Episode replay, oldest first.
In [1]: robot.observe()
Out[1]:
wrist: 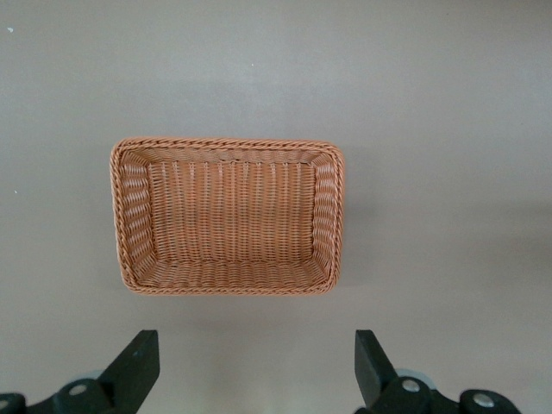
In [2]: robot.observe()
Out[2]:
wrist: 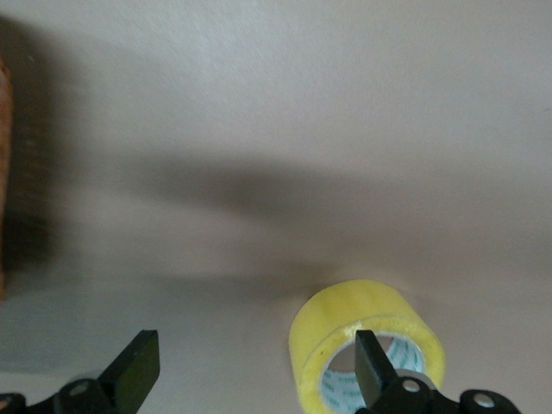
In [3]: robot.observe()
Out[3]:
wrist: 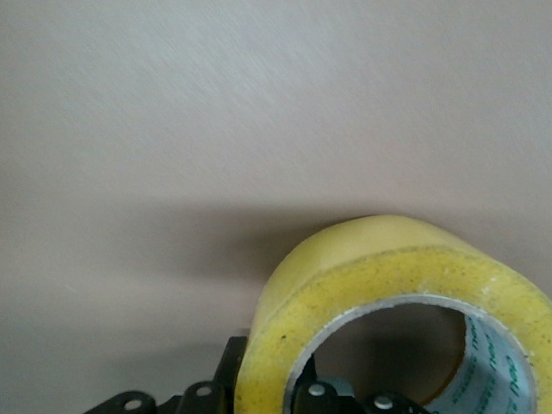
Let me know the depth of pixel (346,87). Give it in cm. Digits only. 14
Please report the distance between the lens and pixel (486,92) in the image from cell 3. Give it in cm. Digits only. 14
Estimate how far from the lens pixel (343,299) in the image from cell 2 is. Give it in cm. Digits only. 24
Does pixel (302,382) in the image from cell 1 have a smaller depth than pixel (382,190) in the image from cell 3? nope
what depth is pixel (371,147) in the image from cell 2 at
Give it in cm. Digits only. 23
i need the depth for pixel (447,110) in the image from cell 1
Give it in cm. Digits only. 55
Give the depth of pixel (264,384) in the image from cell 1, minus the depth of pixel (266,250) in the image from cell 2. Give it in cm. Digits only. 39
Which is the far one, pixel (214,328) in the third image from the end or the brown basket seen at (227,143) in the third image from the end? pixel (214,328) in the third image from the end
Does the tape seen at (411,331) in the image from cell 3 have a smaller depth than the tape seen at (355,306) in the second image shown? yep
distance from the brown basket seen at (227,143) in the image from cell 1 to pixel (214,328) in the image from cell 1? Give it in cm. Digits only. 34
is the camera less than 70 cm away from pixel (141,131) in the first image yep
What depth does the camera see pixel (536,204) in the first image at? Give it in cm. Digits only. 59
